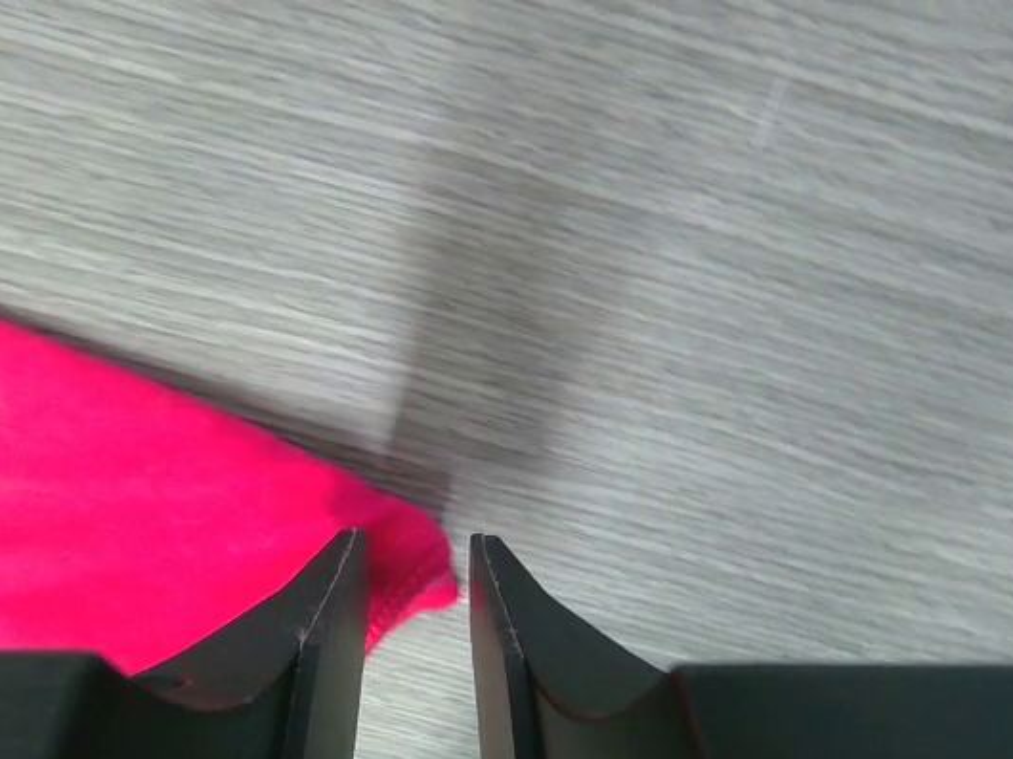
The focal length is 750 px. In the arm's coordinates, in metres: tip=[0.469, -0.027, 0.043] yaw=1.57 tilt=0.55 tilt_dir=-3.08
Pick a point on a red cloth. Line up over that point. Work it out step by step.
Red cloth: pixel (20, 496)
Where the gripper would land: (419, 511)
Error right in the picture ≈ -0.093 m
Error up in the picture ≈ 0.000 m
Picture right, in the arm's axes = (cos(yaw), sin(yaw)) = (cos(1.57), sin(1.57)) = (0.001, 1.000)
Picture up, in the arm's axes = (-sin(yaw), cos(yaw)) = (-1.000, 0.001)
Move = error right * picture right + error up * picture up = -0.093 * (0.001, 1.000) + 0.000 * (-1.000, 0.001) = (0.000, -0.093) m
Target = tip + move = (0.469, -0.027) + (0.000, -0.093) = (0.469, -0.120) m
Length of the move = sqrt(0.000^2 + (-0.093)^2) = 0.093 m
Already lined up (within 0.02 m)? 0.093 >= 0.02, so no
